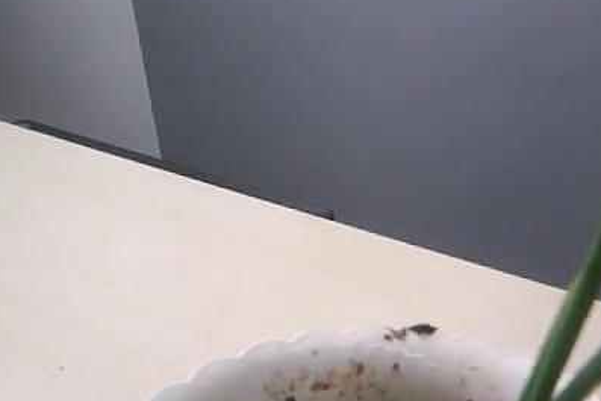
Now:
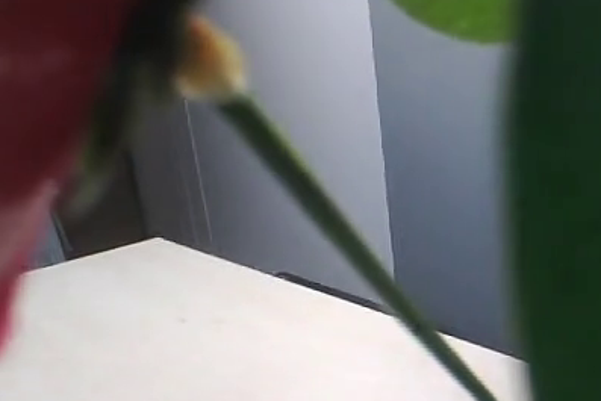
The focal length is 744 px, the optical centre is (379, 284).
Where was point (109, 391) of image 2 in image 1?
out of view
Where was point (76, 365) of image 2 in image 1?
out of view
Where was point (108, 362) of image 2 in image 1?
out of view
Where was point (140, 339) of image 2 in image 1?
out of view
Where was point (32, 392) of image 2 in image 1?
out of view
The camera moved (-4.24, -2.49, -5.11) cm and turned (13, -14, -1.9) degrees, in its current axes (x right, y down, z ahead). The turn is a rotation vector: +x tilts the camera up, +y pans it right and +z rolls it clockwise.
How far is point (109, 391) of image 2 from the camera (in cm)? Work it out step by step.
Match in image 1: out of view, so can't triangulate
Depth ≈ 50.6 cm
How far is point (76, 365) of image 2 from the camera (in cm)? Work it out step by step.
Match in image 1: out of view, so can't triangulate
Depth ≈ 55.0 cm
